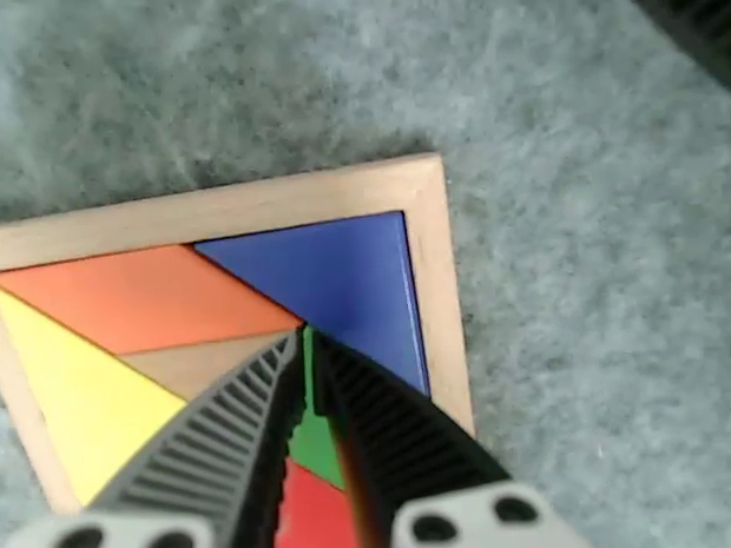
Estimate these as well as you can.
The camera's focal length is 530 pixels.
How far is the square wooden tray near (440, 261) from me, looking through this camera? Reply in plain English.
The square wooden tray near (440, 261) is at a depth of 11.9 cm.
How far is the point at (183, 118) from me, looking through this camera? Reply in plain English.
The point at (183, 118) is at a depth of 10.8 cm.
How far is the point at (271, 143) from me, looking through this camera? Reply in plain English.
The point at (271, 143) is at a depth of 11.0 cm.
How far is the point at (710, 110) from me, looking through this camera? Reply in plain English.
The point at (710, 110) is at a depth of 10.6 cm.
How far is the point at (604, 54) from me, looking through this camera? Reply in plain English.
The point at (604, 54) is at a depth of 10.2 cm.
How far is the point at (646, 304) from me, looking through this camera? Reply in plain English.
The point at (646, 304) is at a depth of 12.6 cm.
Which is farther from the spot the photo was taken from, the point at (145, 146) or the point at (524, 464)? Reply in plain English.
Between the point at (524, 464) and the point at (145, 146), the one that lies farther from the camera is the point at (524, 464).
